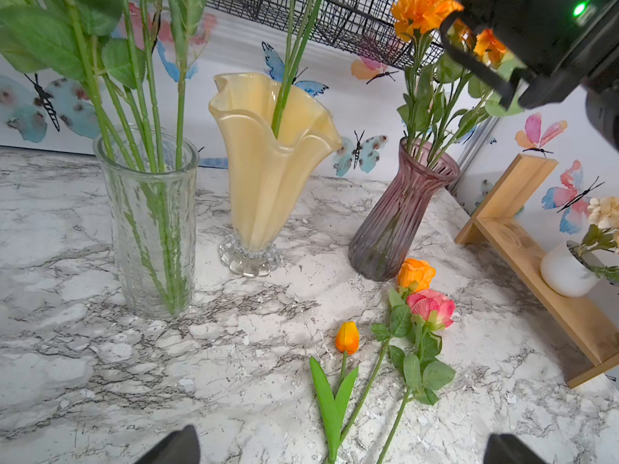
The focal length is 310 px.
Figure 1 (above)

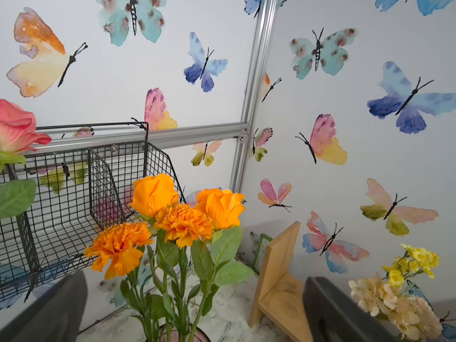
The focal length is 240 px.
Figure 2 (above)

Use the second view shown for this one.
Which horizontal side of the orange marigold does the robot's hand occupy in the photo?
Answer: right
